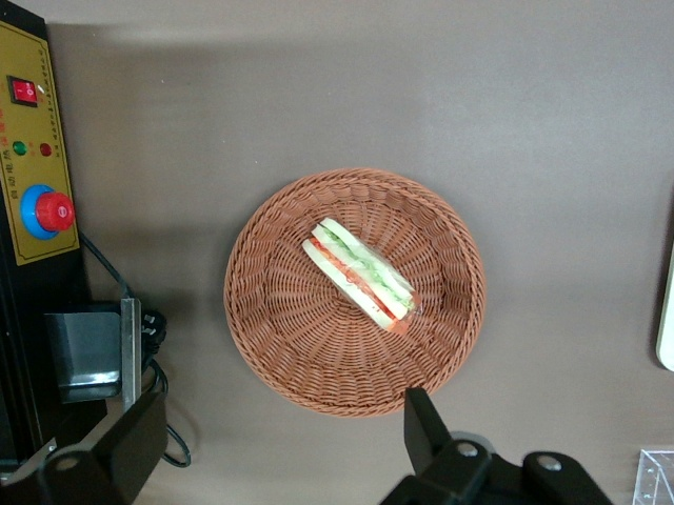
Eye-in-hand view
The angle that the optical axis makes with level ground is 78 degrees.
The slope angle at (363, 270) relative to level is 47 degrees.
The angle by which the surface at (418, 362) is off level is 54 degrees.
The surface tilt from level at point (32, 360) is 84 degrees.
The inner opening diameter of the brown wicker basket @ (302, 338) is 27 cm.
